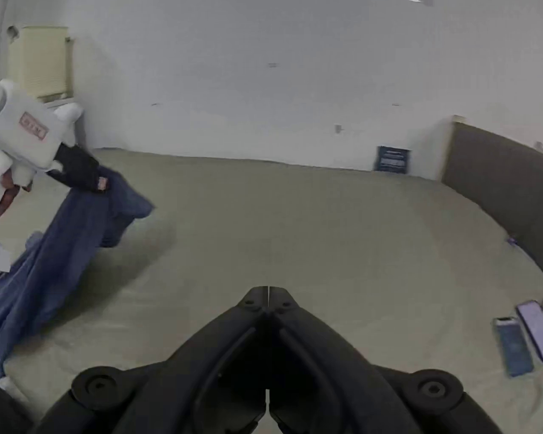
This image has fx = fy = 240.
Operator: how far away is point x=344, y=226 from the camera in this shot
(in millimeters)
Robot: 643
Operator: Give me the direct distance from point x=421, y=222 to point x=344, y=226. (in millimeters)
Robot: 259
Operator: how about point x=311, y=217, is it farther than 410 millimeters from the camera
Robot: yep
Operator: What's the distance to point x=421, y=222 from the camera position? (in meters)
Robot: 0.648
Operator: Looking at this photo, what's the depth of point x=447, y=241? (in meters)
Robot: 0.555
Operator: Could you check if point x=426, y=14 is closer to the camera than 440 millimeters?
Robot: nope
